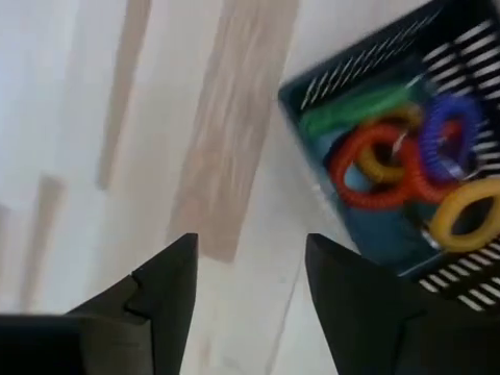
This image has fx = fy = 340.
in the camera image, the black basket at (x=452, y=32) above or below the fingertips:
above
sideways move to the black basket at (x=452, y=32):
4.4 inches right
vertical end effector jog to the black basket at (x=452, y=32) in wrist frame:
2.8 inches up
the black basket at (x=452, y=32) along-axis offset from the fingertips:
3.9 inches
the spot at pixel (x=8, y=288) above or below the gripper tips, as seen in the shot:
below
